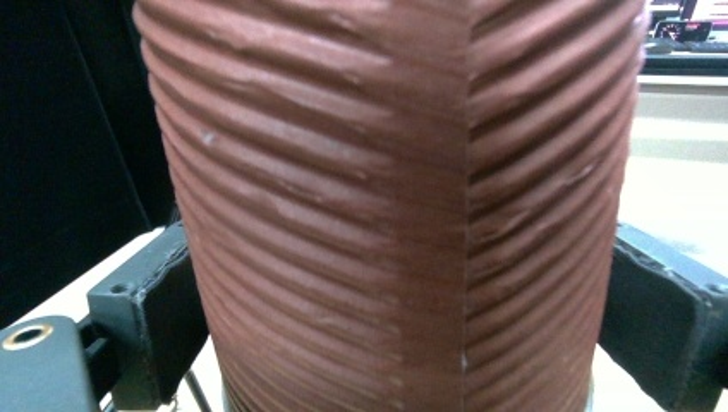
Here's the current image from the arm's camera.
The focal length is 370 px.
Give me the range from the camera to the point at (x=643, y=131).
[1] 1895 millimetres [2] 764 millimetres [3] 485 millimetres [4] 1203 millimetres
[4] 1203 millimetres
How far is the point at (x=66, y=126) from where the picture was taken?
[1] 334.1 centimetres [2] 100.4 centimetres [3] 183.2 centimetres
[2] 100.4 centimetres
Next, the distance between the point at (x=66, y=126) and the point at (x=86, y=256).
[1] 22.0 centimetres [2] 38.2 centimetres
[2] 38.2 centimetres
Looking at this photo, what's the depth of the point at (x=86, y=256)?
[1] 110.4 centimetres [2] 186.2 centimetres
[1] 110.4 centimetres
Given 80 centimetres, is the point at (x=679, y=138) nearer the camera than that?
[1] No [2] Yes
[1] No
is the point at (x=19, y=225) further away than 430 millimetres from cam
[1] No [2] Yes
[2] Yes
